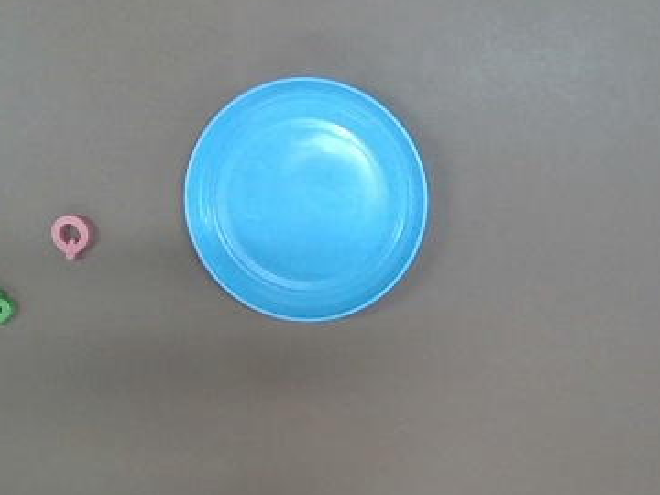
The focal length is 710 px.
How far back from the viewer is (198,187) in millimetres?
589

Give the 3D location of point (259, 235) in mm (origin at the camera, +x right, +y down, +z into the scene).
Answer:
(-59, -10, 607)

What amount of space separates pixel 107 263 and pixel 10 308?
97mm

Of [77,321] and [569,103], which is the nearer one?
[569,103]

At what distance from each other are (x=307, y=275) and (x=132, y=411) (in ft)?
0.68

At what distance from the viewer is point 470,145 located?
586mm

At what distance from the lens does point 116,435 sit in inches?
25.70

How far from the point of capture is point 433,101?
1.915 feet

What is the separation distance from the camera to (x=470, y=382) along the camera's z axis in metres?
0.62

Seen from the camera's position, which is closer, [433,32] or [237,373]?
[433,32]

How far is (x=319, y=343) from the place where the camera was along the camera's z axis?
62.3cm

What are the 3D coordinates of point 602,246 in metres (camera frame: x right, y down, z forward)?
(0.230, -0.001, 0.588)

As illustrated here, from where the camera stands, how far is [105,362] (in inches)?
25.32

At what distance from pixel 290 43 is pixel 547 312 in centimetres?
31.2

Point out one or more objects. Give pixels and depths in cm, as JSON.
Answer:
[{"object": "blue plate", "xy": [308, 198], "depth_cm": 60.0}]

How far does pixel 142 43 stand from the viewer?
0.60 meters

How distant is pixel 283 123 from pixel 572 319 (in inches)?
11.70
